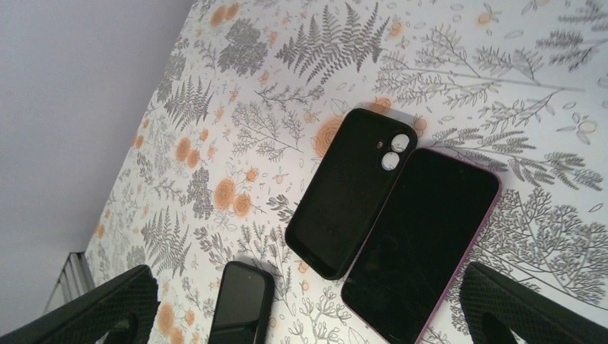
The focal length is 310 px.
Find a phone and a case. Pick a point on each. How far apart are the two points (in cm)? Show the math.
Phone: pixel (423, 244), depth ≈ 23.0 cm
Case: pixel (351, 190), depth ≈ 28.2 cm
Difference in the image plane ≈ 6.0 cm
Depth difference = 28.2 - 23.0 = 5.2 cm
Distance = √(difference in the image plane² + depth difference²) = √(6.0² + 5.2²) = 7.9 cm
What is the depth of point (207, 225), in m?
0.413
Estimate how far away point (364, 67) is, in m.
0.312
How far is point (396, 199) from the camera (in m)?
0.251
